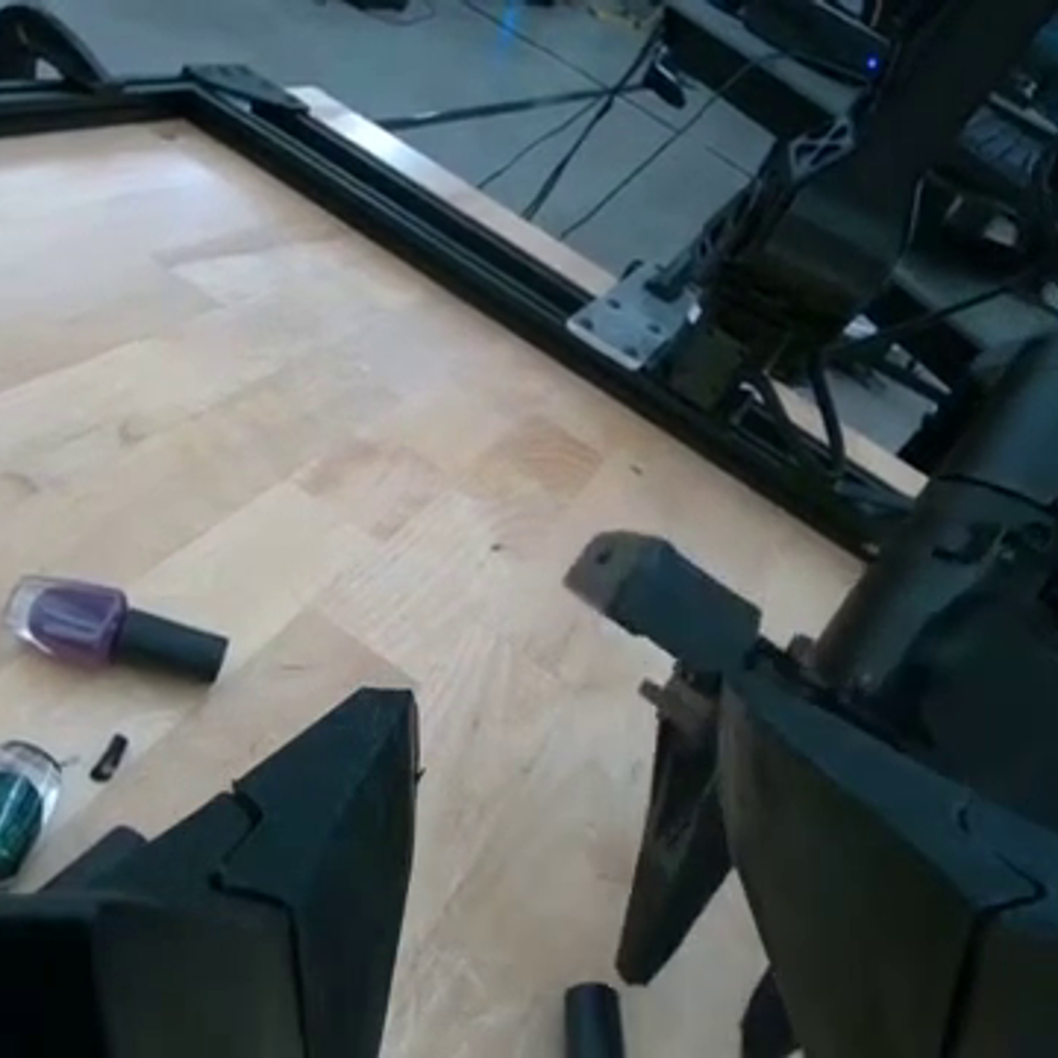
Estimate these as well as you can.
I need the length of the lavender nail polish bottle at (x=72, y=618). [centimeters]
approximately 6 cm
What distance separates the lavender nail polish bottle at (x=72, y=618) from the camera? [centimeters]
approximately 27 cm
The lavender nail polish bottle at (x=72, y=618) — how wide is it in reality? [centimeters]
approximately 2 cm
